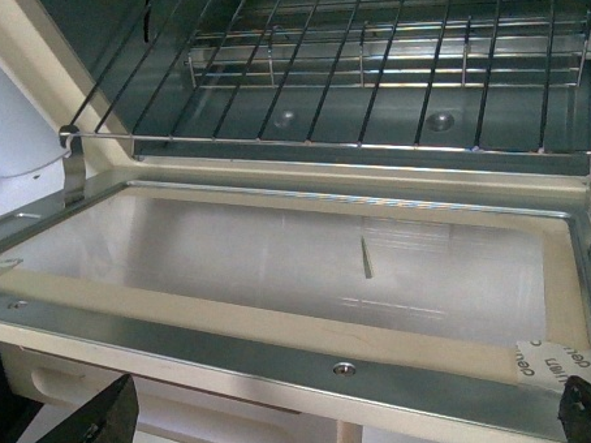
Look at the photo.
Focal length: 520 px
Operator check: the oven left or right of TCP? right
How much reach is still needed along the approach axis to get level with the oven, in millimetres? 175 millimeters
